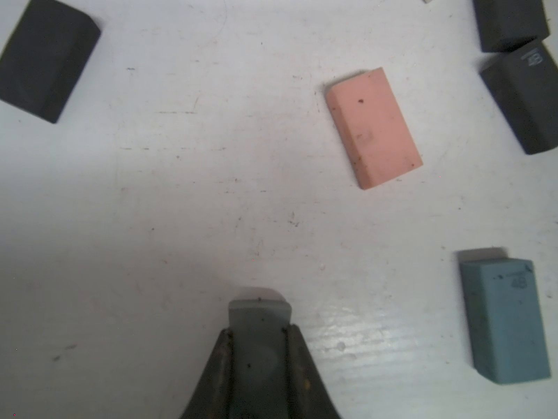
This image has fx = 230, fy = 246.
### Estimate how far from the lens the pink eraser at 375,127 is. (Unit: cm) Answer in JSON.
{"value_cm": 10.2}

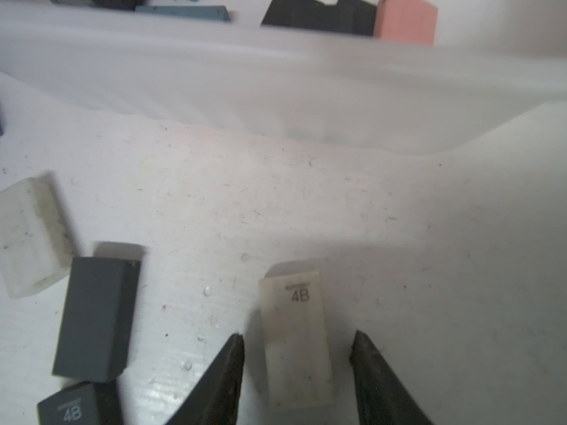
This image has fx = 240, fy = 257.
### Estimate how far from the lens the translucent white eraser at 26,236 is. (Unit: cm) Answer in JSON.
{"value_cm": 10.9}

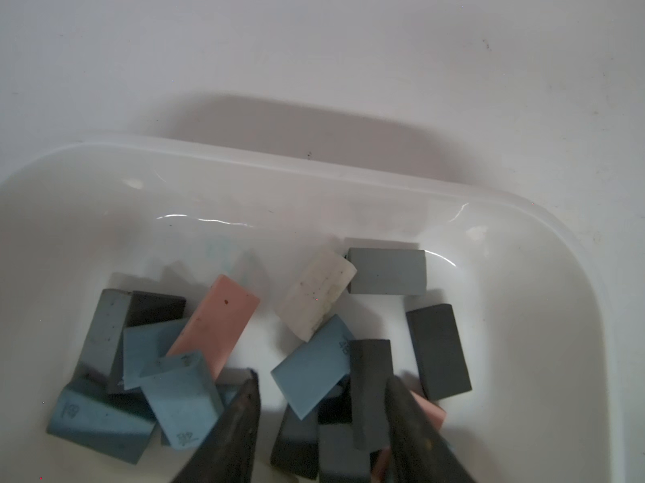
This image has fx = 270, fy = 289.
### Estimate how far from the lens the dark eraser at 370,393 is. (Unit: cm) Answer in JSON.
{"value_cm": 13.9}

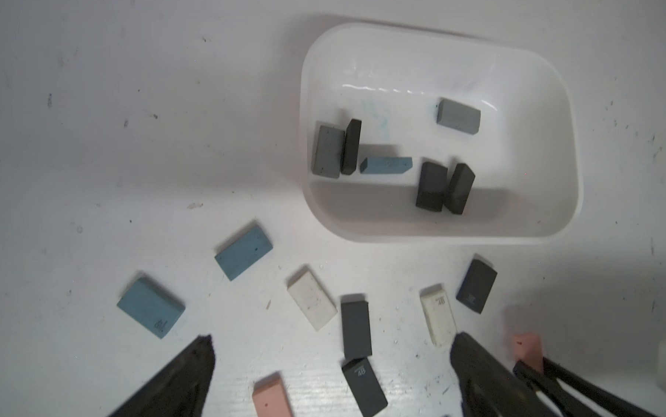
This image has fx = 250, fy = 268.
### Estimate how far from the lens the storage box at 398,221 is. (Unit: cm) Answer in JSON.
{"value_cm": 25.2}

